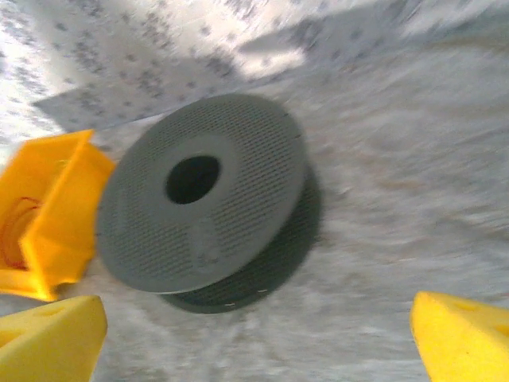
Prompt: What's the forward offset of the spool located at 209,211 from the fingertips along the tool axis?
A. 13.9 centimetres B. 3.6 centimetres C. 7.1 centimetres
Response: A

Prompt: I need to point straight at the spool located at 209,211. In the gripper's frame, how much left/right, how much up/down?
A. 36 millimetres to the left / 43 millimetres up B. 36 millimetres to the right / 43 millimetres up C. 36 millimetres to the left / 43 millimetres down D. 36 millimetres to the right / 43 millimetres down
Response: C

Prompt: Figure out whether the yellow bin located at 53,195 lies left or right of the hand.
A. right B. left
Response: B

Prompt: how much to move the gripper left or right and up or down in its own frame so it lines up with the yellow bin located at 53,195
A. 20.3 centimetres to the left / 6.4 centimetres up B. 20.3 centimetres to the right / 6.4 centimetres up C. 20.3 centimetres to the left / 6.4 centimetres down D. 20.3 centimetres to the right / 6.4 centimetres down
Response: C

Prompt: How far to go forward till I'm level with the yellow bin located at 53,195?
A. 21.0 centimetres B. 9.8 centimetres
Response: A

